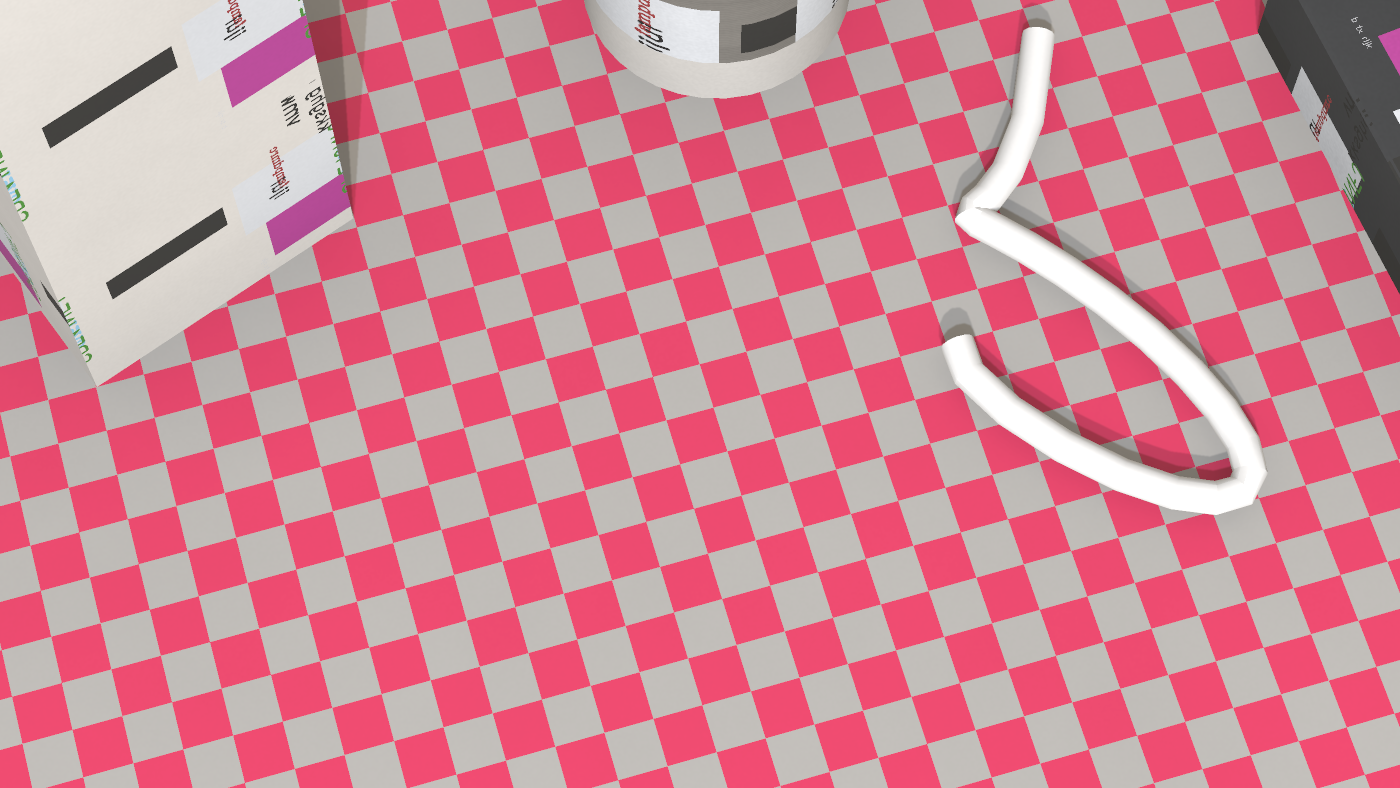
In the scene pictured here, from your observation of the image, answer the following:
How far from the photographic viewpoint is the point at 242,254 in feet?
2.04

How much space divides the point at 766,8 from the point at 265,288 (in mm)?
112

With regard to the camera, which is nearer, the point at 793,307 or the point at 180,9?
the point at 180,9

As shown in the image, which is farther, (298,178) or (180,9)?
(298,178)

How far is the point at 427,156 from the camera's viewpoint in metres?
0.65

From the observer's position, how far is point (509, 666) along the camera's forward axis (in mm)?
607

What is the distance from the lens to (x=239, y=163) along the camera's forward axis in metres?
0.59

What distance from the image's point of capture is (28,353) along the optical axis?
0.63 m

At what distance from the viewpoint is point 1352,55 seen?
0.62 m

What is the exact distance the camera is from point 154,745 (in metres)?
0.60

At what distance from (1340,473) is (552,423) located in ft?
0.49

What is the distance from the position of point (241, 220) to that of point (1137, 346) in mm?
173

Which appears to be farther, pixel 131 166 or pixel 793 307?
pixel 793 307

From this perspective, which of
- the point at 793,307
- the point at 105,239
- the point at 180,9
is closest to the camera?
the point at 180,9

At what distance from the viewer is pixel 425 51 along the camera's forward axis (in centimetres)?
65.6

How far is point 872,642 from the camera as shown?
1.996 ft

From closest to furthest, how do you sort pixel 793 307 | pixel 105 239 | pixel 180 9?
1. pixel 180 9
2. pixel 105 239
3. pixel 793 307

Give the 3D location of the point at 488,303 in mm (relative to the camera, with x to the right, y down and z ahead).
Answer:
(-41, -18, 635)

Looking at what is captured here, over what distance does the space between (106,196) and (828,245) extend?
0.481 feet

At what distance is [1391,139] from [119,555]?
9.97 inches

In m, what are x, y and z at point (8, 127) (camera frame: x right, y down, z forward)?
(-0.113, -0.044, 0.532)

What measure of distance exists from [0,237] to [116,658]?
8.2 cm

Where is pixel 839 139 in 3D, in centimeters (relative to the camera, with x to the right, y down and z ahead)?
(2.8, -5.1, 64.8)
